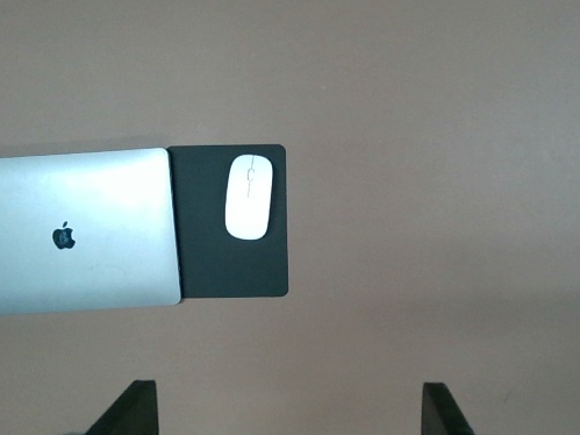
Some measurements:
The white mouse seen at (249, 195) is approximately 6.1 cm in width.
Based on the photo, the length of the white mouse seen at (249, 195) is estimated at 11.2 cm.
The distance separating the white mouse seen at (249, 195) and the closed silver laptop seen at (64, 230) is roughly 25.4 cm.
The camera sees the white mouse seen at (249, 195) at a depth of 60.3 cm.
